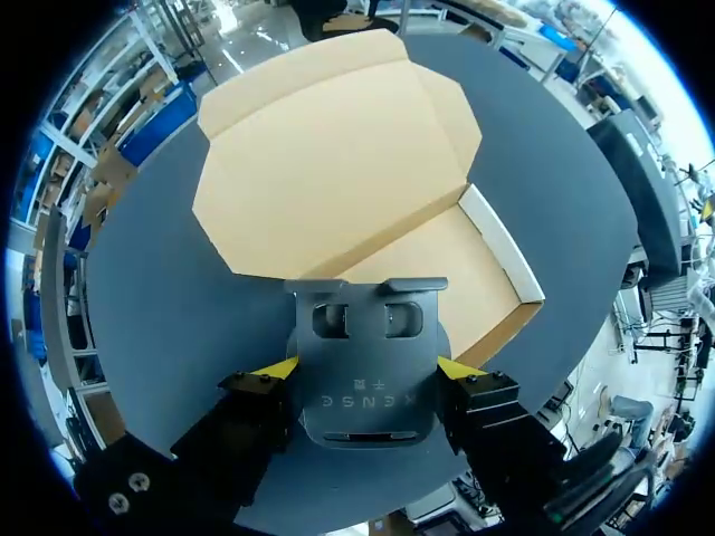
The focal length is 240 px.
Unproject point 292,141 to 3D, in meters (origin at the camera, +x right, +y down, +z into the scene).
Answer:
(-0.059, -0.105, 0.154)

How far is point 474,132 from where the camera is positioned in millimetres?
190

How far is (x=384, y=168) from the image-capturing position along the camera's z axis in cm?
18.2

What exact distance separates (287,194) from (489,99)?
1.282ft

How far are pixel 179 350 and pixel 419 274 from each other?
1.017ft

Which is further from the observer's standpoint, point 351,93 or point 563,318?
point 563,318

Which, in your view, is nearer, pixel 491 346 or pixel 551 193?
pixel 491 346

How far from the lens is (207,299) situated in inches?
9.01

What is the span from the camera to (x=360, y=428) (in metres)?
0.10

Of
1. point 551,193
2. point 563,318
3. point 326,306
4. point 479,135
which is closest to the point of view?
point 326,306

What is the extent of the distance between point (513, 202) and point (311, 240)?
0.25 m

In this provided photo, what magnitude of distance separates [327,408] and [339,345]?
32 mm

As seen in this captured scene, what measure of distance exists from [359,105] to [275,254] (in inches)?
5.59

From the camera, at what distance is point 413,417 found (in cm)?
9.6

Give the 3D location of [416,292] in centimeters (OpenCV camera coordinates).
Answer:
(2.1, 0.7, 10.0)

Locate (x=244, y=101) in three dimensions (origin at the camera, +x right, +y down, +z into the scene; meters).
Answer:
(-0.096, -0.136, 0.125)

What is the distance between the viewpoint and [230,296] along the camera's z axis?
0.754ft

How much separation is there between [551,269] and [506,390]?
260 mm

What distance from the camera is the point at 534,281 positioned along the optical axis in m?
0.20

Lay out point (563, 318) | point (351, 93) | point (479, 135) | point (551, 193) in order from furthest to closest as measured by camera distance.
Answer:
point (551, 193) > point (563, 318) > point (479, 135) > point (351, 93)

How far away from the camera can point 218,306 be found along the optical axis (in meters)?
0.23

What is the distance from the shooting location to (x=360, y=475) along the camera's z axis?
7.81 inches

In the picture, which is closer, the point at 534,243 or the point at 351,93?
the point at 351,93
